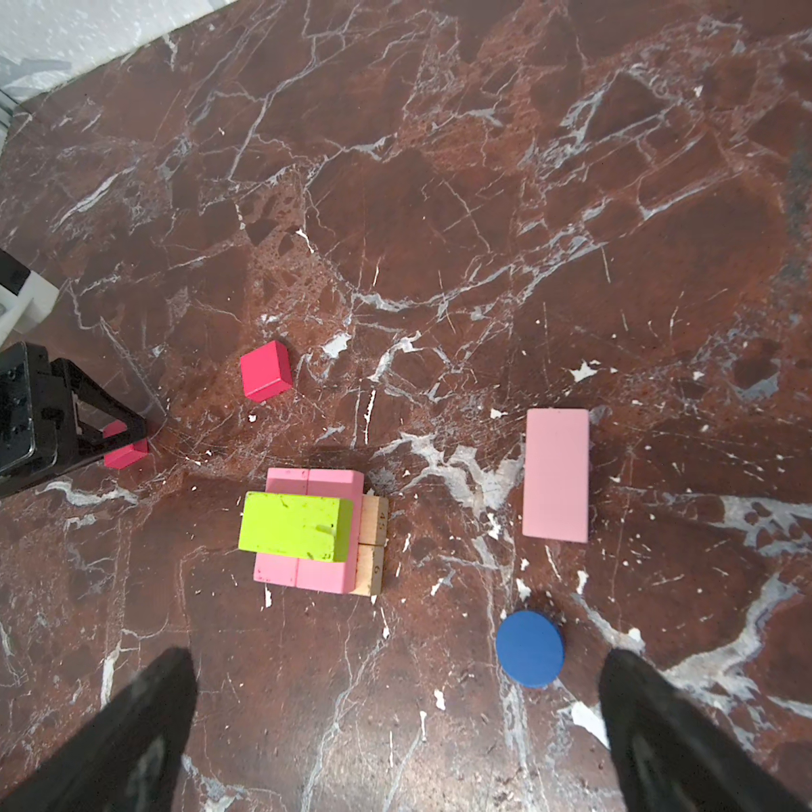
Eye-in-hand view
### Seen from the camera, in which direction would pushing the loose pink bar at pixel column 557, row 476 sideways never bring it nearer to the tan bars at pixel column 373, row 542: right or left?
Right

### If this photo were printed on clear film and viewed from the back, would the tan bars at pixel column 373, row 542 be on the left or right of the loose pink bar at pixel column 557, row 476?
Right

